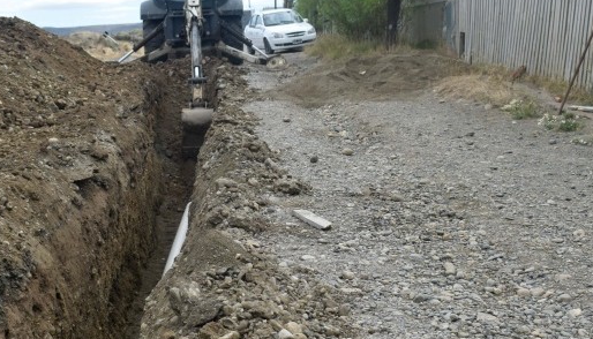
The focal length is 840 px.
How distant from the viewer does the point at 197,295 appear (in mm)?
4801

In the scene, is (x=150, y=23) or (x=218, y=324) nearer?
(x=218, y=324)

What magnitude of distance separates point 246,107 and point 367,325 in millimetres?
8600

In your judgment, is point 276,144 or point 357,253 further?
point 276,144

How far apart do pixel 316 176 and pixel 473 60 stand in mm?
8532

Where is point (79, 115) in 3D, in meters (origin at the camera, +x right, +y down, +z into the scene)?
(-2.59, -0.64, 9.90)

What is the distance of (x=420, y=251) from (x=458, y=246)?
0.28 meters

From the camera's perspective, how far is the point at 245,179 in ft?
25.3

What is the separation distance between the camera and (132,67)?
51.9 ft

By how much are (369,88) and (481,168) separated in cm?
628

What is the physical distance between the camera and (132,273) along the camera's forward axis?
8.63 metres

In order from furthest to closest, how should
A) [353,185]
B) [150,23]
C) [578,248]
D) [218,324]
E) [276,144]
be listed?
[150,23], [276,144], [353,185], [578,248], [218,324]

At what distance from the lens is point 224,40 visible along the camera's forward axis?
58.0 ft

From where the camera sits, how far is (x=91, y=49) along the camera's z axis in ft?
112

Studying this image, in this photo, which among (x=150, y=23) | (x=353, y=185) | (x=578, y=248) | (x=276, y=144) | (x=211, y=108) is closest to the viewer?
(x=578, y=248)

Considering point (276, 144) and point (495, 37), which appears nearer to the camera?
point (276, 144)

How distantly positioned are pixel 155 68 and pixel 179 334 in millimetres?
12299

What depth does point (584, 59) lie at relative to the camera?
11047 millimetres

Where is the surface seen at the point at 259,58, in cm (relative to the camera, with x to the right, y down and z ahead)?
(-73, -216, 1631)

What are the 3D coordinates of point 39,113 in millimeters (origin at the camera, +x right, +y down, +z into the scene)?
(-3122, -683, 10069)

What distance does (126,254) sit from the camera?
28.0 feet

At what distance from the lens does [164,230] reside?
35.1 feet

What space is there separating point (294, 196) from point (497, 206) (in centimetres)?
175
